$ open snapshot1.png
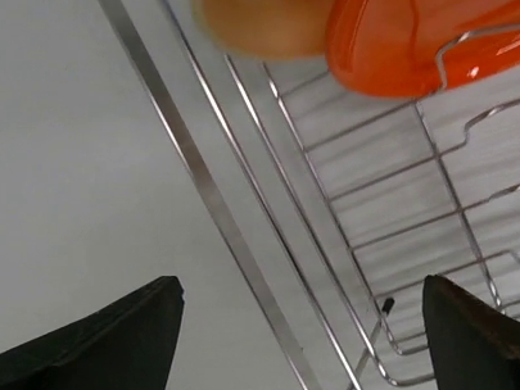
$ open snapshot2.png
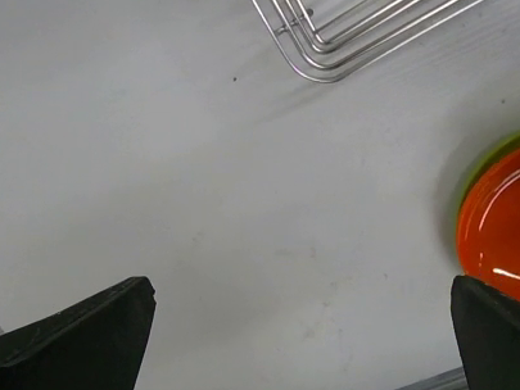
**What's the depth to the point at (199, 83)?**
Approximately 37.6 centimeters

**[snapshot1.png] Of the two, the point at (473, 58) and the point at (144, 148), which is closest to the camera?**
The point at (473, 58)

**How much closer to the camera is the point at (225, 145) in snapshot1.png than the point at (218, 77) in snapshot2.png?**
7.1 centimeters

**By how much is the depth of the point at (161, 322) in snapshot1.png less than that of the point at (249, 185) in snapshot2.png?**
26.4 centimeters

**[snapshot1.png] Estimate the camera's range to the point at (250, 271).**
Approximately 20.1 centimeters

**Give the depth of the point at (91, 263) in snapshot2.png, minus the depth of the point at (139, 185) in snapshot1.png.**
10.7 centimeters

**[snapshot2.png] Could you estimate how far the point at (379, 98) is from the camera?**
Approximately 36.5 centimeters

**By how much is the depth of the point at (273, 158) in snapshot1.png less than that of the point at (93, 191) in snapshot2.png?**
11.8 centimeters

